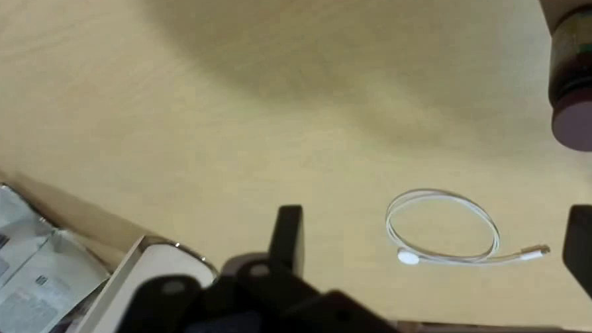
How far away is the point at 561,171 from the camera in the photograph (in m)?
0.418

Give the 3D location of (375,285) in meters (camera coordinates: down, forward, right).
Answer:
(0.180, 0.718, 0.119)

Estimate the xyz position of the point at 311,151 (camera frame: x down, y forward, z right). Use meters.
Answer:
(-0.016, 0.524, 0.017)

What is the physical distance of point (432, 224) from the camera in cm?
55.0

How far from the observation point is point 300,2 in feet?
1.271

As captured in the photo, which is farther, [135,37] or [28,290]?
[28,290]

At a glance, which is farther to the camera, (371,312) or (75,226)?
(75,226)

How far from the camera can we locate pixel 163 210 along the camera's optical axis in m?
0.754

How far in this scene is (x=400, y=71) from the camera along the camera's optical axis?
400mm

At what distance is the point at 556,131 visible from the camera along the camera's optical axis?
10.70 inches

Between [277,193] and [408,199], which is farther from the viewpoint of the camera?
[277,193]

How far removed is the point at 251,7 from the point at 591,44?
0.842 ft

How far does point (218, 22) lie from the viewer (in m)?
0.432

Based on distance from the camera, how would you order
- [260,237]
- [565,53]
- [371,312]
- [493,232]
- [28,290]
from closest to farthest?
[371,312], [565,53], [493,232], [260,237], [28,290]

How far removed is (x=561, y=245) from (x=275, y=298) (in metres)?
0.492

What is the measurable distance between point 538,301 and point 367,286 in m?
0.243

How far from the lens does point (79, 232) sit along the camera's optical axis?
0.938m

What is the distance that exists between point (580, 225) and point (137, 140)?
56.3 centimetres

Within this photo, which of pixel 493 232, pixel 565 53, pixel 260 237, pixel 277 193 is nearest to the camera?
pixel 565 53

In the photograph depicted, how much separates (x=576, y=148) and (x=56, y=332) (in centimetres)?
98.7

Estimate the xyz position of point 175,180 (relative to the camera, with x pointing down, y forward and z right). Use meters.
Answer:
(0.019, 0.671, -0.159)

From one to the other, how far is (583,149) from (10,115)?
68.7 centimetres

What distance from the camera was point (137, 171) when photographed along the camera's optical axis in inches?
27.03
